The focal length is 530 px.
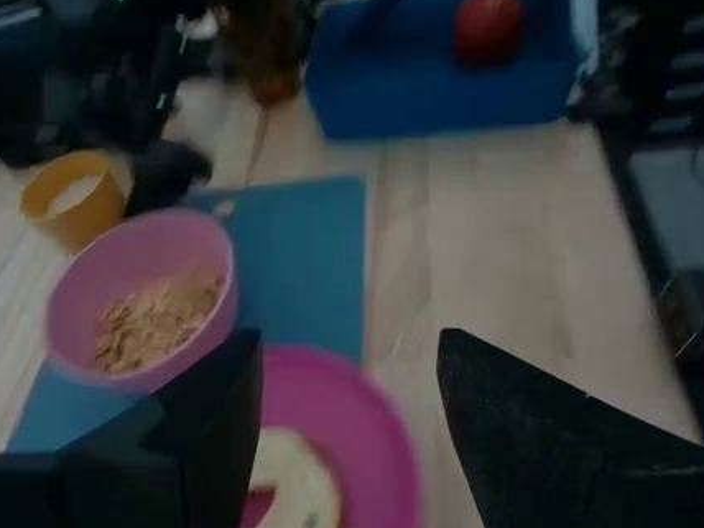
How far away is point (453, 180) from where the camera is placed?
0.50 meters

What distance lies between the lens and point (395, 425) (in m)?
0.33

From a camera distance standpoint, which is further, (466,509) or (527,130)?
(527,130)

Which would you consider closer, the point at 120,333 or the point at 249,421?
the point at 249,421

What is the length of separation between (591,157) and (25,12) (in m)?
0.60

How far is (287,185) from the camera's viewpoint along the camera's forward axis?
536 mm

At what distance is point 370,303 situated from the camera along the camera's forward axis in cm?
43.0

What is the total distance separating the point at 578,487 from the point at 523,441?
0.039ft

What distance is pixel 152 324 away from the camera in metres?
0.40

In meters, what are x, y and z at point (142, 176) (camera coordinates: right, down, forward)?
(-0.184, -0.077, 0.454)

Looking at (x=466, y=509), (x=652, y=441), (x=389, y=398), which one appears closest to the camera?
(x=652, y=441)

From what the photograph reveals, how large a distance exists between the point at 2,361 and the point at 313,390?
0.980ft

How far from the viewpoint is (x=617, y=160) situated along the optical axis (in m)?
0.48

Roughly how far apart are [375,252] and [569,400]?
38.8cm

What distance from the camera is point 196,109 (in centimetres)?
66.1

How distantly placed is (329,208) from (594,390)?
0.879 ft

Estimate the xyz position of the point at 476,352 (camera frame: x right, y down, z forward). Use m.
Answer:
(0.021, 0.015, 0.094)

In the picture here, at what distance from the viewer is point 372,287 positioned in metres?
0.44

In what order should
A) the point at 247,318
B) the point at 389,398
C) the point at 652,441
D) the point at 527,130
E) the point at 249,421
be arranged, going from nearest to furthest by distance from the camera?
the point at 652,441
the point at 249,421
the point at 389,398
the point at 247,318
the point at 527,130

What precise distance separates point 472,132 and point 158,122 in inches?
11.90

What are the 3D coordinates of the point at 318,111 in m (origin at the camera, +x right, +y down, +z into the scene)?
(-0.035, -0.154, 0.537)

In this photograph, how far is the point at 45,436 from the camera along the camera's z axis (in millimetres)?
397

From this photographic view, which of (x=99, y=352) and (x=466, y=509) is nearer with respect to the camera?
(x=466, y=509)
